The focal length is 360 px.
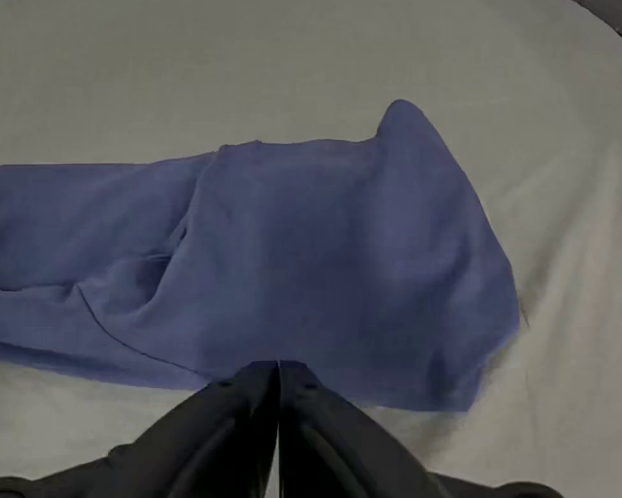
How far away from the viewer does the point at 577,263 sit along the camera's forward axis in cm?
22.2

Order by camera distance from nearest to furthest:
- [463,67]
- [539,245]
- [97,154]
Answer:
[539,245] → [97,154] → [463,67]

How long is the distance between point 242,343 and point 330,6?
45.3 centimetres

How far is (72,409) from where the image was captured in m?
0.16

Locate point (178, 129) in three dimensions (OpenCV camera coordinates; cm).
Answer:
(-10.8, -9.7, 27.1)

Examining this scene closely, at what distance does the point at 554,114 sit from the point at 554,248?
179 millimetres

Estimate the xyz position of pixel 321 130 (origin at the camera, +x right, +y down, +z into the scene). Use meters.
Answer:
(0.009, -0.094, 0.277)

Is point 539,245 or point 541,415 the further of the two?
point 539,245

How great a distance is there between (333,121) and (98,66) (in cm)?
28.2

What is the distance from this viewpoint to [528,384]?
0.593 ft

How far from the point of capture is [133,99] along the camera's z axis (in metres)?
0.29

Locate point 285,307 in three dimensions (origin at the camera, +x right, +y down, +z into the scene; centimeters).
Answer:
(-1.2, 2.9, 17.5)

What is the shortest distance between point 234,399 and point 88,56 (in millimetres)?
448

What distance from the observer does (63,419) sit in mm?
154

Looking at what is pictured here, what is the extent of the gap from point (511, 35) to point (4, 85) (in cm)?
69.5

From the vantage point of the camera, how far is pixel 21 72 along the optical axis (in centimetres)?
32.3

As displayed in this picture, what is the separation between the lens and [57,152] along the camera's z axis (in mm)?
251

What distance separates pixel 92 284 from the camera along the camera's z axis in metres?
0.18

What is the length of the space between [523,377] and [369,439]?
6.46 inches

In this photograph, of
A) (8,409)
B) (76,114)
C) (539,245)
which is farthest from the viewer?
(76,114)

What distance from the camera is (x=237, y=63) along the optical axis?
32.6cm

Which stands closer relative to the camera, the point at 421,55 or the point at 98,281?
the point at 98,281

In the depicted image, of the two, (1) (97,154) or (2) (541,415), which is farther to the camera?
(1) (97,154)
